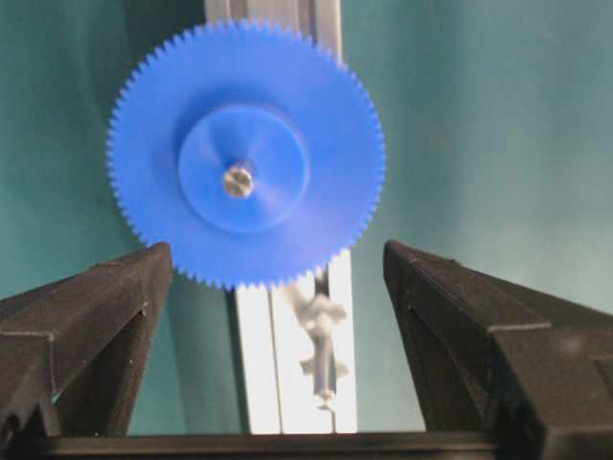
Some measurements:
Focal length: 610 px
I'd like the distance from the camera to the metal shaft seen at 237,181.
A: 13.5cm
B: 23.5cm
B
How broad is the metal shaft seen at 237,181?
1.1cm
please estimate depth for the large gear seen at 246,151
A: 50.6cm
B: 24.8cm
B
